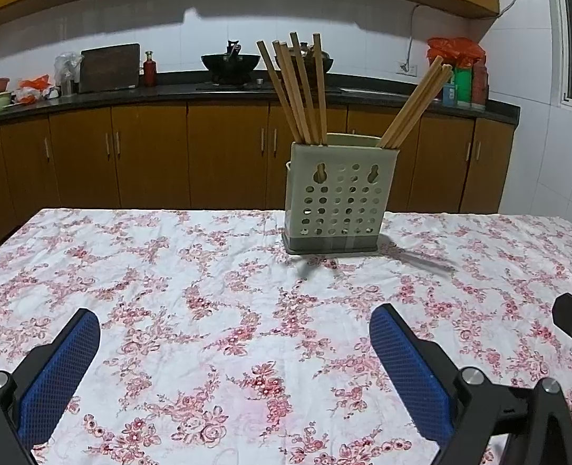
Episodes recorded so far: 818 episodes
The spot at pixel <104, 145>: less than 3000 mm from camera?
Yes

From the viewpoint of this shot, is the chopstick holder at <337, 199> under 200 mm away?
No

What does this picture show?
A kitchen scene with chopsticks standing in a perforated holder on a table with a floral cloth, seen between two gripper fingers, with brown cabinets and a dark countertop behind.

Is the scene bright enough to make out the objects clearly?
Yes, the scene is evenly lit and the objects are easy to make out.

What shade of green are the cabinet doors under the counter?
They're brown, not green.

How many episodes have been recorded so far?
818 episodes

